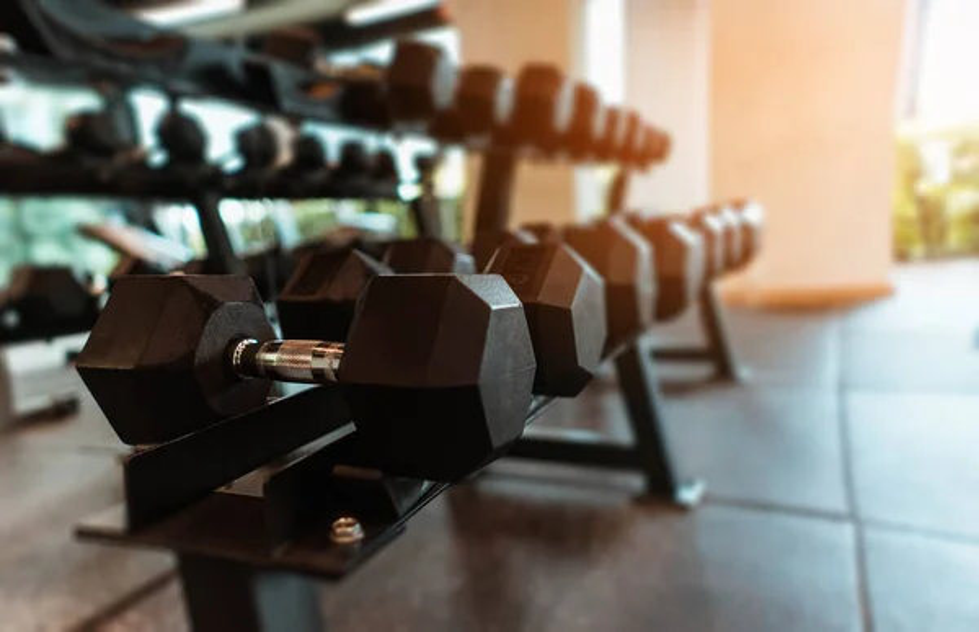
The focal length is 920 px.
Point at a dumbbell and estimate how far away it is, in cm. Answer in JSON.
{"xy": [384, 366], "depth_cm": 63.0}
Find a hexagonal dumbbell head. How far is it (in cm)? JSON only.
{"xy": [438, 373], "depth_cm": 61.8}
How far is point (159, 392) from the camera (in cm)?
66.6
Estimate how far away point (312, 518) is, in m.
0.688
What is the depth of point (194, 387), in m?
0.663
